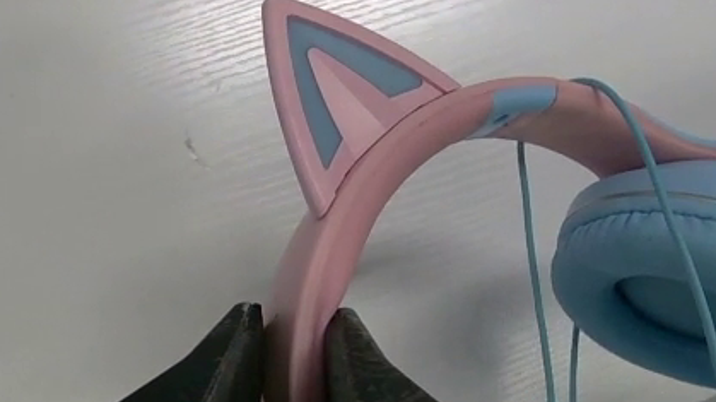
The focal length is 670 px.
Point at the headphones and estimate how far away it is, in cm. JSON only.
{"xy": [710, 260], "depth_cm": 17.4}
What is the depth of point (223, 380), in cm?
9.9
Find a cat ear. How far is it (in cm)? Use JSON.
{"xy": [344, 82], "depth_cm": 15.4}
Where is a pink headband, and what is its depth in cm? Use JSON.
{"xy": [368, 112], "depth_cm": 15.5}
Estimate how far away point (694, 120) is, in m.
0.318
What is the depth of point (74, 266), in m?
0.268
